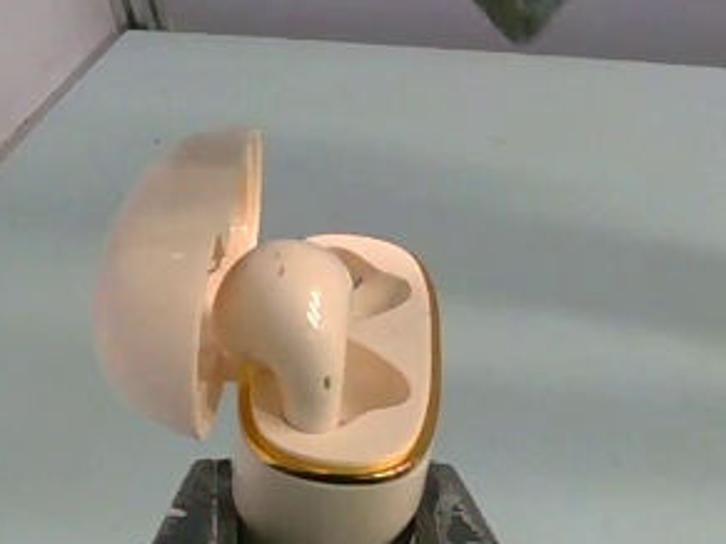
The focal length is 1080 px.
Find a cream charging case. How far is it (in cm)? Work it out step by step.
Position in the image: (298, 320)
Edge pixels: (155, 165), (409, 526)
Apparent size = √((409 - 155)² + (526 - 165)²) = 441 px
Real size ≈ 4.9 cm
Distance from the camera = focal length × real size / apparent size = 1080 × 4.9 / 441 = 12.0 cm
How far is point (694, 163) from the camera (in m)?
0.62
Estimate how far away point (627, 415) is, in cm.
49.6
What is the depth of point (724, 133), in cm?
64.2
